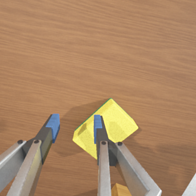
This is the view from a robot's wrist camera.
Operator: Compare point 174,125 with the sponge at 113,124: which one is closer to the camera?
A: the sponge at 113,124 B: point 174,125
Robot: A
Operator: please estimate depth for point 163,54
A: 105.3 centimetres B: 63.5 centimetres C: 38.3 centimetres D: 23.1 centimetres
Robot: D
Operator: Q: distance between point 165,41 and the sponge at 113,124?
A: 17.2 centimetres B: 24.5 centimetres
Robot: A
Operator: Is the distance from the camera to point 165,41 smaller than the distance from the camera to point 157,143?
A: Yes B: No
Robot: A
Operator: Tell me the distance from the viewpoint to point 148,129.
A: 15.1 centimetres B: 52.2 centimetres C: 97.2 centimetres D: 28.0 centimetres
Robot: D
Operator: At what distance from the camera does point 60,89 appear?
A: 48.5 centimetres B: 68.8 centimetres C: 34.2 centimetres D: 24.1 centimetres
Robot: D
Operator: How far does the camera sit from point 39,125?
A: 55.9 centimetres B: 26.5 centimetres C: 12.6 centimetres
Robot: B
